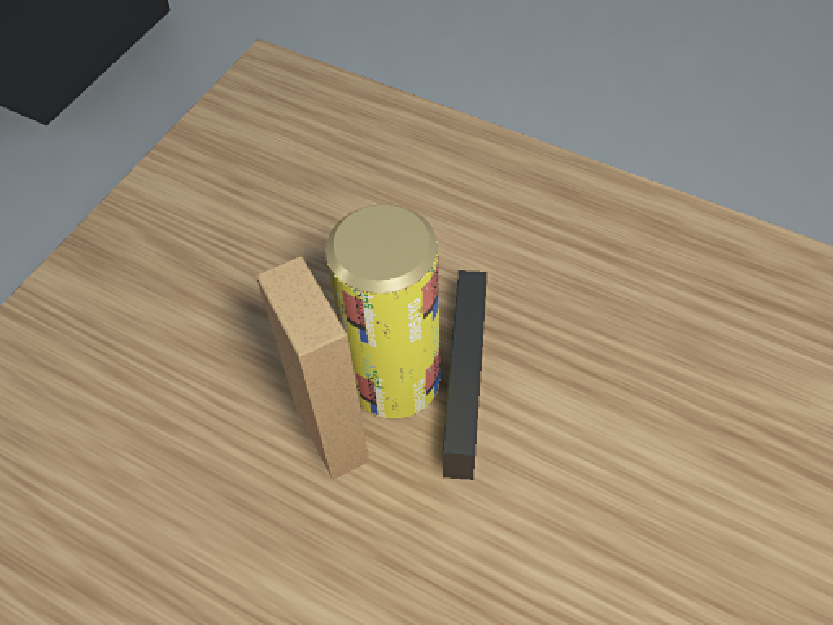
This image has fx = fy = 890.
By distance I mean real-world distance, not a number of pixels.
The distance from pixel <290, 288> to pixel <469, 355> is 0.133 m.
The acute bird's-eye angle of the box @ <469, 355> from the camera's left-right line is 84°.
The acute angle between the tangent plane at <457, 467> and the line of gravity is 0°.
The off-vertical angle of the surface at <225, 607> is 90°.
